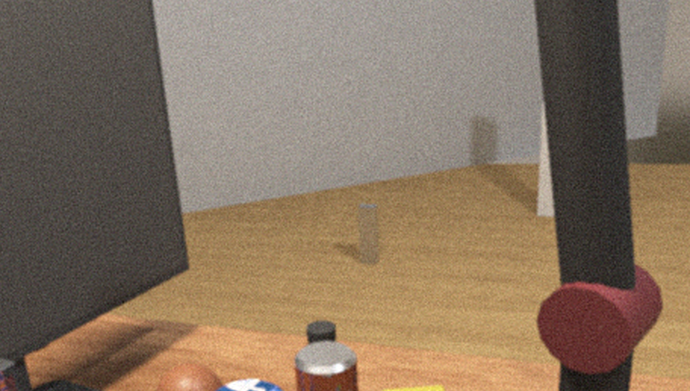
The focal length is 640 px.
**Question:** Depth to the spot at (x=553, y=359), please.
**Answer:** About 198.8 centimetres.

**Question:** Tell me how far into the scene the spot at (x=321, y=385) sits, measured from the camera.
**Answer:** About 50.5 centimetres.

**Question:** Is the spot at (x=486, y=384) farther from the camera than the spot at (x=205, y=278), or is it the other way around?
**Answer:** The spot at (x=205, y=278).

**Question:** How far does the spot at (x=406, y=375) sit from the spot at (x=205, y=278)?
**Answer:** About 219.7 centimetres.

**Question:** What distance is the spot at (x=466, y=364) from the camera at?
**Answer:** About 76.3 centimetres.

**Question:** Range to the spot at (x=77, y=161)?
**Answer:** About 67.0 centimetres.

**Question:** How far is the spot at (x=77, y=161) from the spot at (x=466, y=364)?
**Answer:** About 50.3 centimetres.

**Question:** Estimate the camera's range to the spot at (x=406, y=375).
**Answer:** About 74.4 centimetres.

